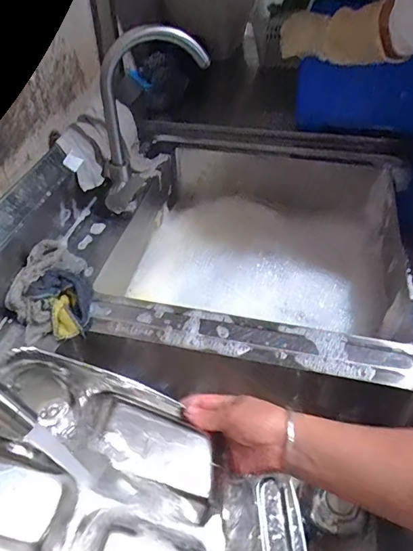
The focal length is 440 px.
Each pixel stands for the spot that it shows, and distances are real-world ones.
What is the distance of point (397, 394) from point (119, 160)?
613 mm

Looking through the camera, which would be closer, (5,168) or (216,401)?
(216,401)

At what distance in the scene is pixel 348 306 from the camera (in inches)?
33.32

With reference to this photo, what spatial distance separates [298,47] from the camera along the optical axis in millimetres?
875

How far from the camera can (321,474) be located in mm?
402

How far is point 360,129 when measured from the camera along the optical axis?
101.9 cm

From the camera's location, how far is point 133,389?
1.497ft

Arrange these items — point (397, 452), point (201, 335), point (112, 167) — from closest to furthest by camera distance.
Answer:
point (397, 452) → point (201, 335) → point (112, 167)

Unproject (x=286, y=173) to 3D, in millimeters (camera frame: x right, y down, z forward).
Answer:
(189, -240, 1025)

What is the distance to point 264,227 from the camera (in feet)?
3.744

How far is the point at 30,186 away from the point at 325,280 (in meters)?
0.585

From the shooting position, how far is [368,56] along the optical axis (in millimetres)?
775

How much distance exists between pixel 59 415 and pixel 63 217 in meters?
0.469

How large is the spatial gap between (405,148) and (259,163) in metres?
0.358

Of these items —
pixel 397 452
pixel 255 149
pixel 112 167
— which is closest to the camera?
pixel 397 452

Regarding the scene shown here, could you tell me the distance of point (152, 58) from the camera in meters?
1.107

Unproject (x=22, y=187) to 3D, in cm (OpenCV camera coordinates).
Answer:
(-29.0, -13.9, 68.7)

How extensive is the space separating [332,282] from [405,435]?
20.73 inches

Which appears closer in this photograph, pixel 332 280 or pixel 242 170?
pixel 332 280

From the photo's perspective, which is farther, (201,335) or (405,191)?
(405,191)

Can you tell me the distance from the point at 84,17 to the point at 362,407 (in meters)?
0.974

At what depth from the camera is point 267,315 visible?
88.9 cm

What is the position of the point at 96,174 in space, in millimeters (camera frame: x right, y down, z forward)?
(-208, -190, 825)
